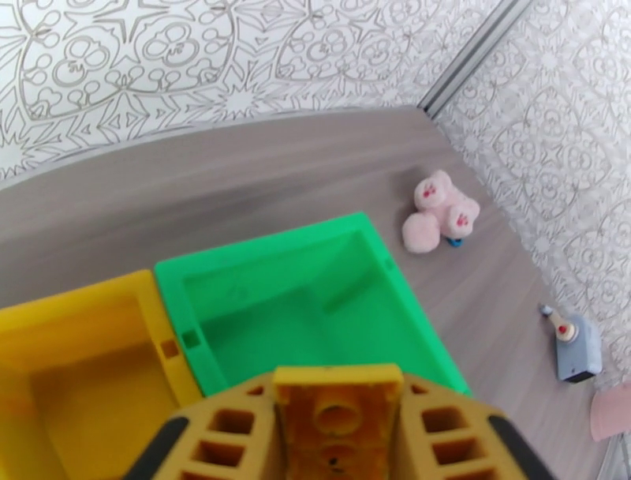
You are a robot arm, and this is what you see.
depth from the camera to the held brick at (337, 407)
6.9 centimeters, roughly.

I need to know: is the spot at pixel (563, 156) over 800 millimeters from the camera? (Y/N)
N

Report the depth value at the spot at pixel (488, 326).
I'd estimate 30.2 centimeters.

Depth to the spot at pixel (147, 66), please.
It's about 20.6 centimeters away.

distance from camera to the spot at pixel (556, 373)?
It's roughly 31.6 centimeters from the lens.

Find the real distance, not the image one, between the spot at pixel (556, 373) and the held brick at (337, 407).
Estimated: 41.1 centimeters.

